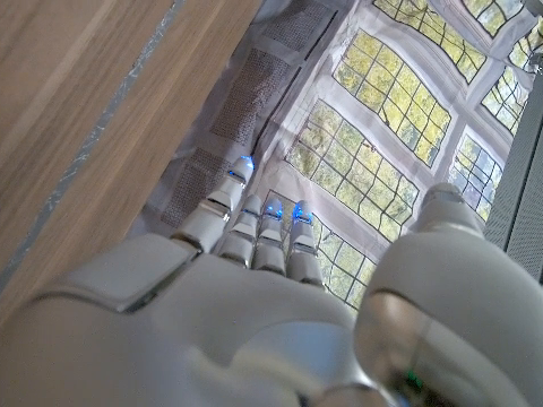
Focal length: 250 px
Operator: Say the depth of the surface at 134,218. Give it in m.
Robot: 0.524 metres
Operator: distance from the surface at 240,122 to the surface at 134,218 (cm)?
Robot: 27.8 centimetres
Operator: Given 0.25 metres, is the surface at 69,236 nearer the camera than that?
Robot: No
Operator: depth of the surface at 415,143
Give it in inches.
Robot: 24.7 inches
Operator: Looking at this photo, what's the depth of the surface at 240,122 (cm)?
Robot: 54.6 centimetres
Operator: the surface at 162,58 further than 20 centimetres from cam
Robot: Yes
